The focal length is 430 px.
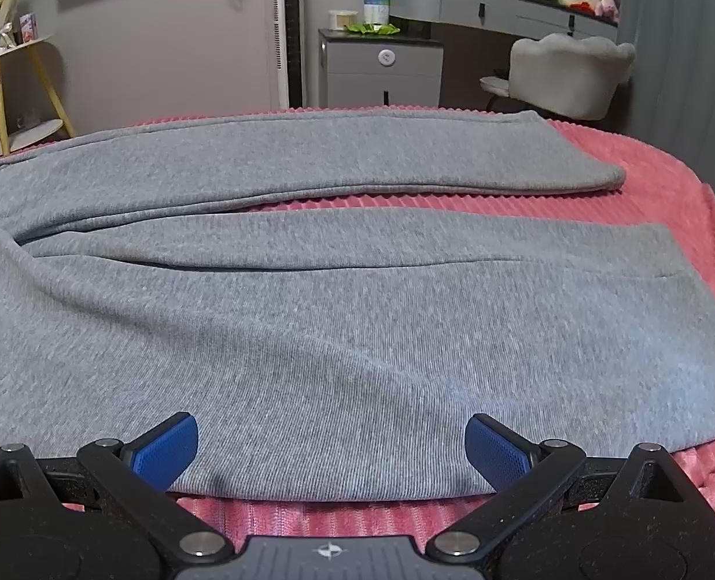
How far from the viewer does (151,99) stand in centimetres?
165.6

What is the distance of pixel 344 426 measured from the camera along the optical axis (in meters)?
0.21

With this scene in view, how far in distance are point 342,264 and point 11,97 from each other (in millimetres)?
2146

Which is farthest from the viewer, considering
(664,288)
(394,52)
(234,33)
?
(234,33)

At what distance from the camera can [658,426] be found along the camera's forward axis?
0.20m

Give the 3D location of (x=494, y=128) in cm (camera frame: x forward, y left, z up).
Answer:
(56.6, -19.8, 23.3)

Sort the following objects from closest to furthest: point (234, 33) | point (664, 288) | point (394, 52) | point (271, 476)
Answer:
point (271, 476), point (664, 288), point (394, 52), point (234, 33)

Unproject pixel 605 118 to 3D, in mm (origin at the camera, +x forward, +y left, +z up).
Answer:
(1453, -1023, 720)

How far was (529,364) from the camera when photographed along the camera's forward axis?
23.9 cm

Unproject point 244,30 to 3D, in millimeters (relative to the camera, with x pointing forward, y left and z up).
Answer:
(1574, 465, 1138)

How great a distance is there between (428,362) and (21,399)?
0.829 feet

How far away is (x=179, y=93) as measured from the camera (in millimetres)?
1678

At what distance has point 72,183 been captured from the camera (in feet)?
1.34

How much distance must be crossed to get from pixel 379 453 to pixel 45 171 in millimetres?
515

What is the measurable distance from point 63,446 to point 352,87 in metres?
1.44

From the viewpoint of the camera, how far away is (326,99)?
142.6 centimetres

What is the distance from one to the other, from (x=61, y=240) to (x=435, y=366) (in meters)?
0.34

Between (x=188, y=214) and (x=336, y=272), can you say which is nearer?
(x=336, y=272)

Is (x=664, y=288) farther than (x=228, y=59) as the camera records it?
No

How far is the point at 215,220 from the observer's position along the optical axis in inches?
13.99

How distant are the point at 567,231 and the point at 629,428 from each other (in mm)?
214

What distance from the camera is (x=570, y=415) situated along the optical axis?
0.21 meters

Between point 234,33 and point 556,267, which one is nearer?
point 556,267
